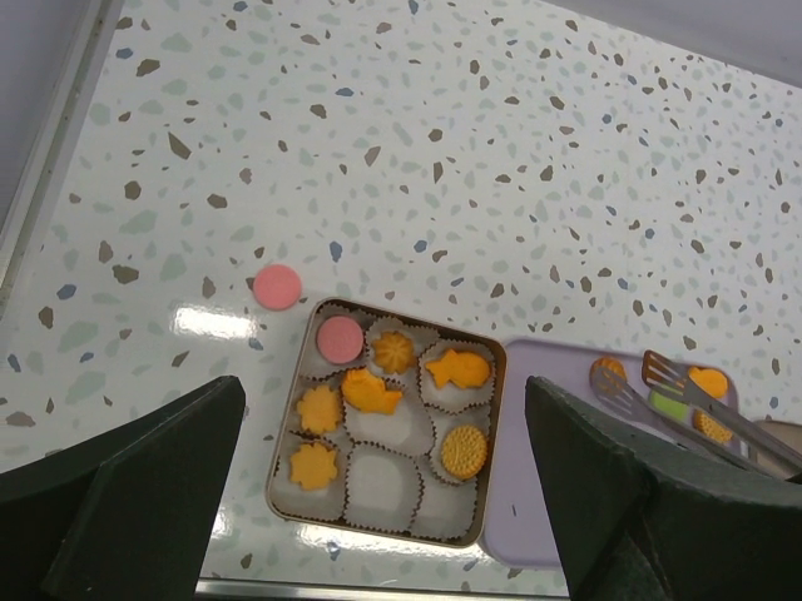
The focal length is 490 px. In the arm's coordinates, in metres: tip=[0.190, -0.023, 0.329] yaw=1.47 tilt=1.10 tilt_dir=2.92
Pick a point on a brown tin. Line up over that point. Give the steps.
Brown tin: pixel (491, 432)
Where the gripper would land: (317, 411)
Offset right in the picture ≈ 0.158 m
Offset up in the picture ≈ -0.017 m
Picture right, in the arm's axes = (cos(yaw), sin(yaw)) = (cos(1.47), sin(1.47)) = (0.101, 0.995)
Picture up, in the arm's axes = (-sin(yaw), cos(yaw)) = (-0.995, 0.101)
Move = offset right · picture right + offset up · picture up = 0.158 · (0.101, 0.995) + (-0.017) · (-0.995, 0.101) = (0.033, 0.155) m
Goal = tip + move = (0.190, -0.023) + (0.033, 0.155) = (0.223, 0.132) m
Distance to move = √(0.033² + 0.155²) = 0.158 m
Lined up before moving (within 0.02 m)? 0.158 ≥ 0.02, so no
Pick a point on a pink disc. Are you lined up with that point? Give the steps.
Pink disc: pixel (338, 336)
Where the gripper would land: (317, 411)
Offset right in the picture ≈ 0.016 m
Offset up in the picture ≈ 0.068 m
Picture right, in the arm's axes = (cos(yaw), sin(yaw)) = (cos(1.47), sin(1.47)) = (0.101, 0.995)
Picture up, in the arm's axes = (-sin(yaw), cos(yaw)) = (-0.995, 0.101)
Move = offset right · picture right + offset up · picture up = 0.016 · (0.101, 0.995) + 0.068 · (-0.995, 0.101) = (-0.066, 0.023) m
Goal = tip + move = (0.190, -0.023) + (-0.066, 0.023) = (0.124, 0.000) m
Distance to move = √((-0.066)² + 0.023²) = 0.070 m
Lined up (within 0.02 m)? 0.070 ≥ 0.02, so no
